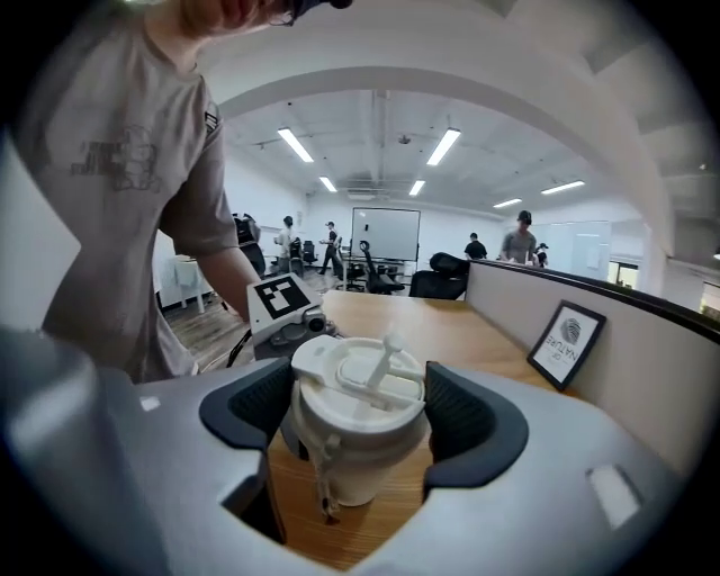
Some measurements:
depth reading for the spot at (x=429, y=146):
3.19 meters
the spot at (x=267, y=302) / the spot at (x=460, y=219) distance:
6.55 meters
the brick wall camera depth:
not in this picture
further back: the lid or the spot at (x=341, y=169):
the spot at (x=341, y=169)
